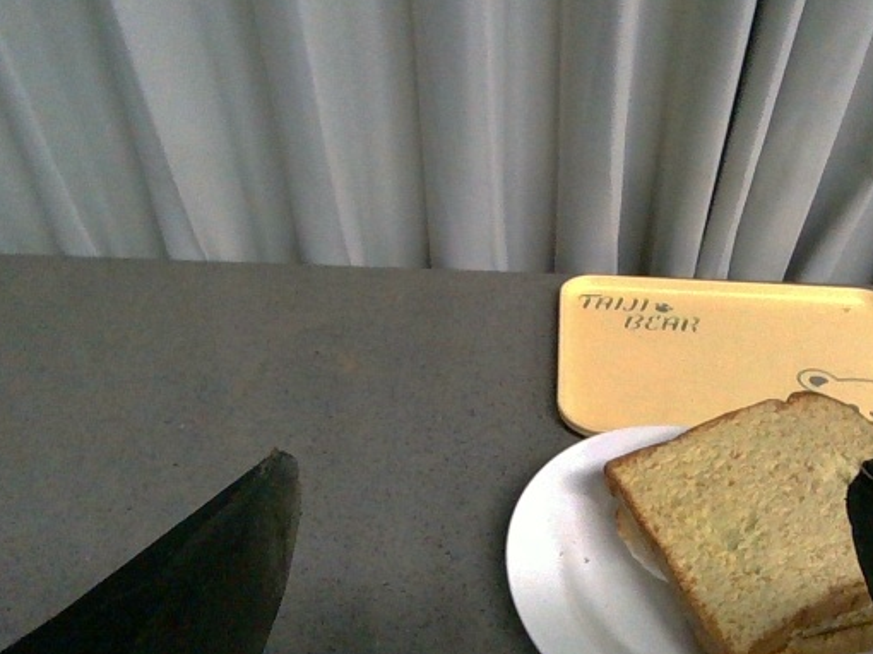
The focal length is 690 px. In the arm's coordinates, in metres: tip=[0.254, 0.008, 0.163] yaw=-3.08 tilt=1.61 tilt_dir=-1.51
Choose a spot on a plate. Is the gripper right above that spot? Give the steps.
Plate: at (586, 600)
Going straight down, the gripper lands: below the picture
Error right in the picture ≈ 0.040 m
Error up in the picture ≈ 0.171 m
Picture right, in the arm's axes = (cos(yaw), sin(yaw)) = (cos(-3.08), sin(-3.08)) = (-0.998, -0.062)
Picture up, in the arm's axes = (-sin(yaw), cos(yaw)) = (0.062, -0.998)
Move = error right × picture right + error up × picture up = 0.040 × (-0.998, -0.062) + 0.171 × (0.062, -0.998) = (-0.029, -0.173) m
Target = tip + move = (0.254, 0.008) + (-0.029, -0.173) = (0.225, -0.165) m
Distance to move = √((-0.029)² + (-0.173)²) = 0.175 m
Lined up (within 0.02 m)? 0.175 ≥ 0.02, so no
